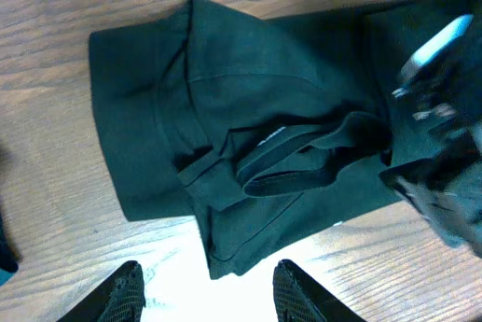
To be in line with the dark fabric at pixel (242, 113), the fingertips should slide 3.2cm to the right.
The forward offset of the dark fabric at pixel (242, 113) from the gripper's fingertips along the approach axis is 20.5cm.
